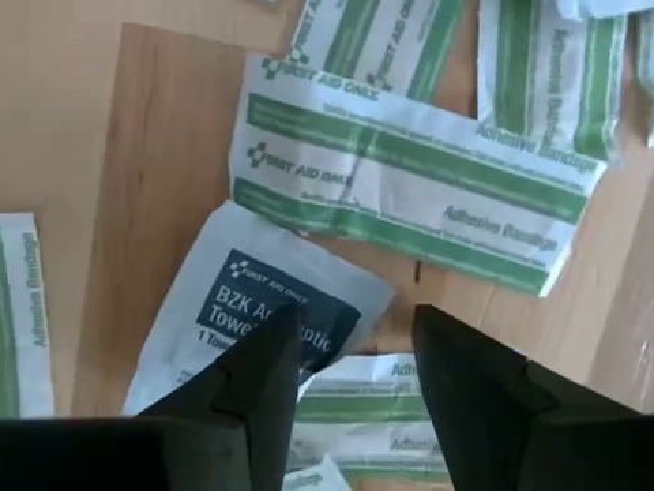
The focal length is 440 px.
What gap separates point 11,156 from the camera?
10.3 cm

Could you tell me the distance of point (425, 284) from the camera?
0.362 ft

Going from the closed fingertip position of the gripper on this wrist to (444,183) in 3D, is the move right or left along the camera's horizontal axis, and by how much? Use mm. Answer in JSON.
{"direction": "right", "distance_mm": 19}

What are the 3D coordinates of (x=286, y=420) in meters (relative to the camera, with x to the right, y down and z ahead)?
(-0.008, 0.034, 0.086)

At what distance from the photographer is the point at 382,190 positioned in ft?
0.34

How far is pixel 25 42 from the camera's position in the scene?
99mm

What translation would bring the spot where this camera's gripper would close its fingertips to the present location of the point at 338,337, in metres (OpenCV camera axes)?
(-0.006, 0.005, 0.002)

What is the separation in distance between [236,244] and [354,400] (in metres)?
0.05

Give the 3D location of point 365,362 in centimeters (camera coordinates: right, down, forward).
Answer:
(1.0, 3.0, 11.2)

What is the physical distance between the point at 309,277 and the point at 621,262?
0.261 ft

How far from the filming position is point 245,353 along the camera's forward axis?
0.08 meters

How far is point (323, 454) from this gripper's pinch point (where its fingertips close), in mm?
39

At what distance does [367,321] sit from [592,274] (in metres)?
0.06

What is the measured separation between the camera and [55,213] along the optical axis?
10.5 cm

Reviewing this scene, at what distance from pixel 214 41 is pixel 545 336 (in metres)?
0.11

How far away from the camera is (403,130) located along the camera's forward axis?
0.332 ft

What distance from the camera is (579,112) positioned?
0.10 m

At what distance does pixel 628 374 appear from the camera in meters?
0.12

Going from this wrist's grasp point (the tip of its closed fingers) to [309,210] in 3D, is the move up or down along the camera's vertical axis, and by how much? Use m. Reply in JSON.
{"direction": "up", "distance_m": 0.027}

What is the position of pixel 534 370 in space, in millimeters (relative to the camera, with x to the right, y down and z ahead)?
(33, 20, 70)

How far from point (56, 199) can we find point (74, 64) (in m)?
0.03

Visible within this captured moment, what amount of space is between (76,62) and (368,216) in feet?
0.25
